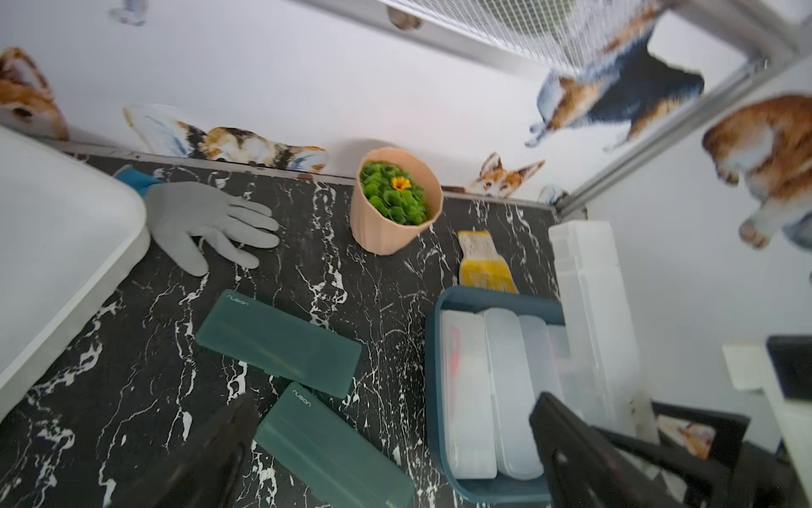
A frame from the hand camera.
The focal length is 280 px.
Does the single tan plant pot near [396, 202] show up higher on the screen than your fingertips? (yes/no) Yes.
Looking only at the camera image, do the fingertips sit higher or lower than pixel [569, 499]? Higher.
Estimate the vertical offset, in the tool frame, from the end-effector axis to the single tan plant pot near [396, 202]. 1.5 in down.
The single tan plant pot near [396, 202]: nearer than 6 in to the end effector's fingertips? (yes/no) No.
